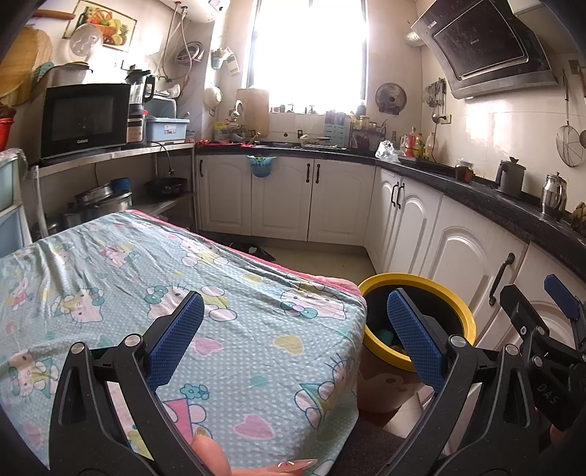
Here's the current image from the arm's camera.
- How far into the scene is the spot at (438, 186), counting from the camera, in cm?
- The camera is 59.1 cm from the spot at (438, 186).
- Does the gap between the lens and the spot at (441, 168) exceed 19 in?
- Yes.
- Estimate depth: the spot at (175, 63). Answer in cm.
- 127.1 cm, roughly.
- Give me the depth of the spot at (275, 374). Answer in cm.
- The camera is 20.0 cm from the spot at (275, 374).
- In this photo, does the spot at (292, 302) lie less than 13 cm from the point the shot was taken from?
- No.
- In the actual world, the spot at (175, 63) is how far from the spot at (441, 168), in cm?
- That's roughly 202.6 cm.
